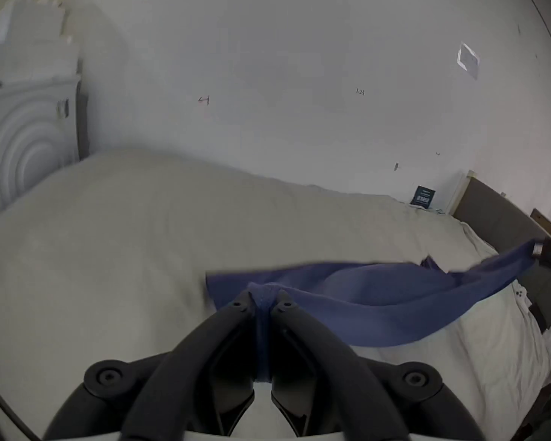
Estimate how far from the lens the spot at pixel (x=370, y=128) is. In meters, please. 0.897 meters
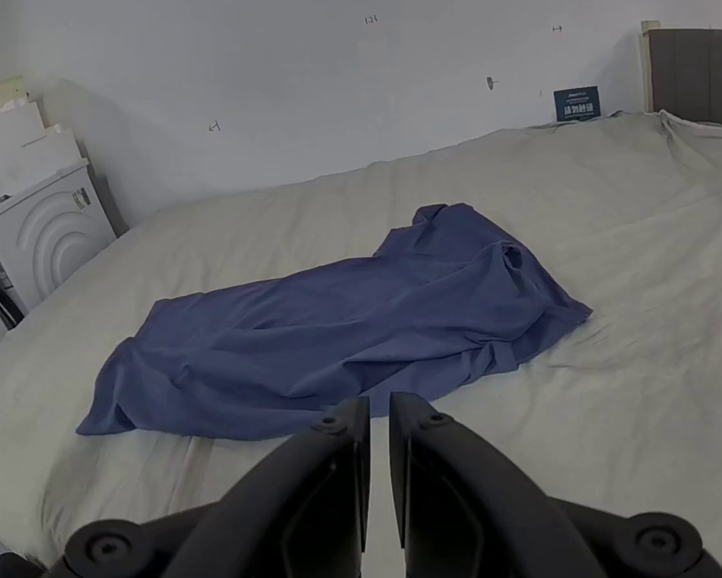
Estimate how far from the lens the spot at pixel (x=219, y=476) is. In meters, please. 0.328 meters
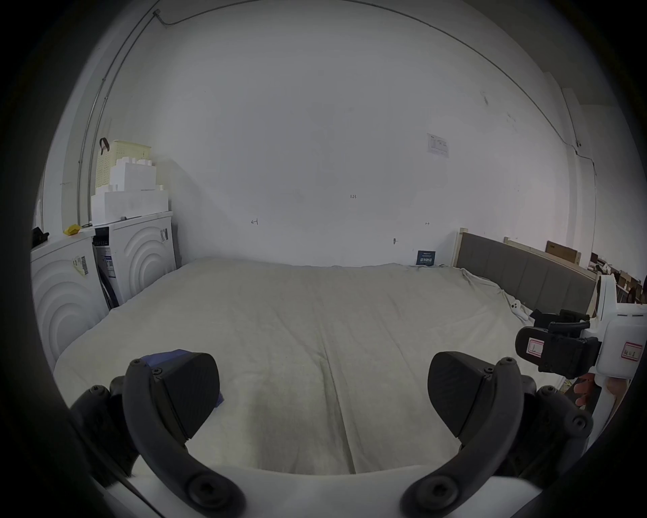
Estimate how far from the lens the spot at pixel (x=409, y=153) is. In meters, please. 1.161 meters
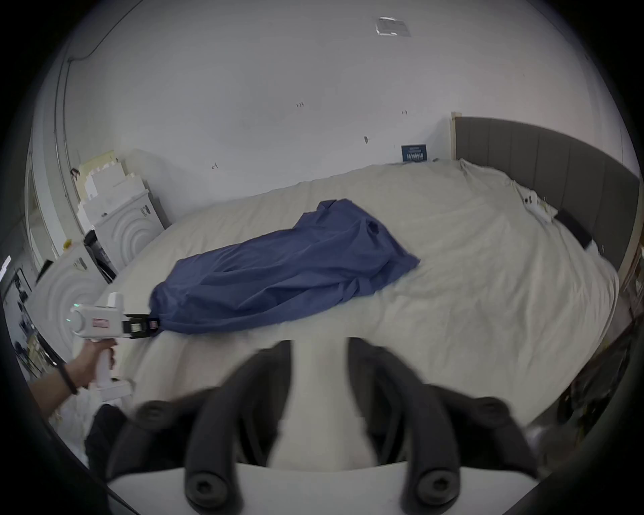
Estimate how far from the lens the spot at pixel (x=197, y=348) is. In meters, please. 0.266 meters
